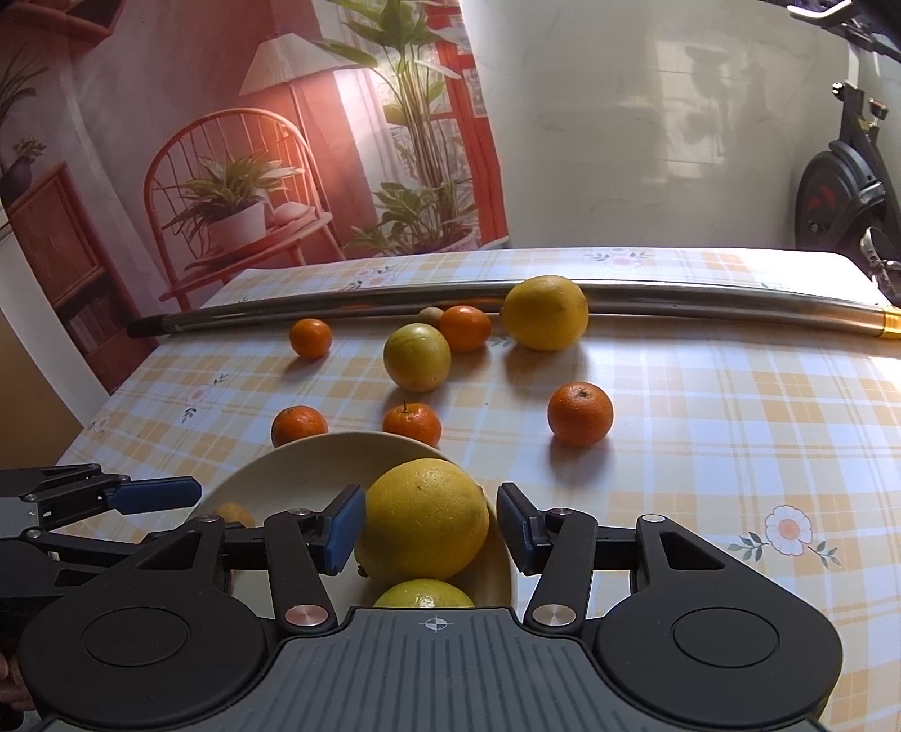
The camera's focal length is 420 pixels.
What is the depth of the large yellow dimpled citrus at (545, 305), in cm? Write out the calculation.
Real size ≈ 5.2 cm
Endpoints: (545, 275), (545, 350)
Size in the image = 350 − 275 = 75 px
Distance = focal length × real size / size in the image = 420 × 5.2 / 75 = 29.1 cm
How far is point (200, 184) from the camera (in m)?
0.756
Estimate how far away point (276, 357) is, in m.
0.391
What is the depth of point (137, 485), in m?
0.186
